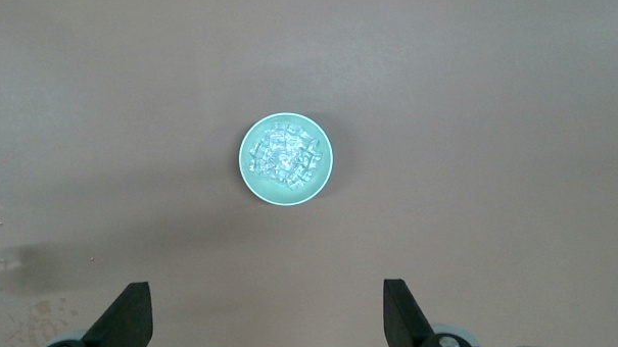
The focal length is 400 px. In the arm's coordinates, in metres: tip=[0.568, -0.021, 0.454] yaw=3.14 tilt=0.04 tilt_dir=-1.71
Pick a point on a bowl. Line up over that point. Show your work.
Bowl: at (317, 184)
Where the gripper would land: (281, 162)
Error right in the image ≈ 0.052 m
Error up in the image ≈ -0.032 m
Image right, in the arm's axes = (cos(yaw), sin(yaw)) = (cos(3.14), sin(3.14)) = (-1.000, 0.002)
Image up, in the arm's axes = (-sin(yaw), cos(yaw)) = (-0.002, -1.000)
Move = error right · image right + error up · image up = 0.052 · (-1.000, 0.002) + (-0.032) · (-0.002, -1.000) = (-0.052, 0.032) m
Target = tip + move = (0.568, -0.021) + (-0.052, 0.032) = (0.516, 0.011) m
Length of the move = √((-0.052)² + 0.032²) = 0.061 m
Lined up before moving (within 0.02 m)? 0.061 ≥ 0.02, so no
